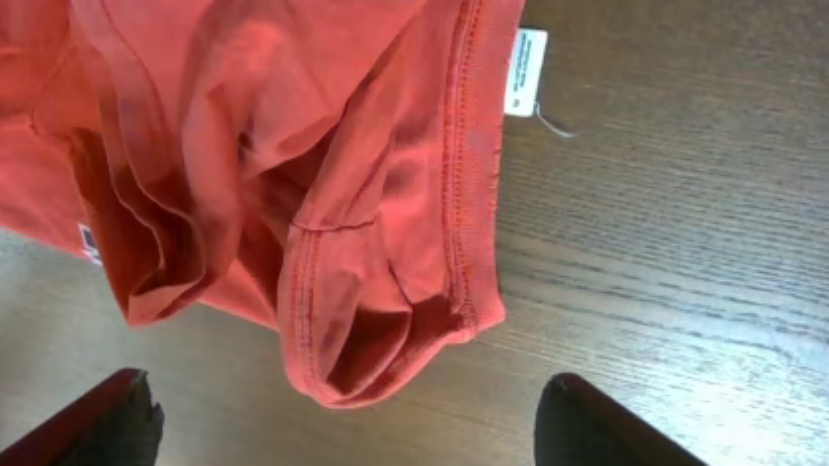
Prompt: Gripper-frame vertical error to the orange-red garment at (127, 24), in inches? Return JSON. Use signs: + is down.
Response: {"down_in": -0.8}

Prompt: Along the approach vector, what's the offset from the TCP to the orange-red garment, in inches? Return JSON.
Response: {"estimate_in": 6.8}

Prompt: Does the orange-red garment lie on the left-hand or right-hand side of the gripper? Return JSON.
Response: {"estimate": "left"}

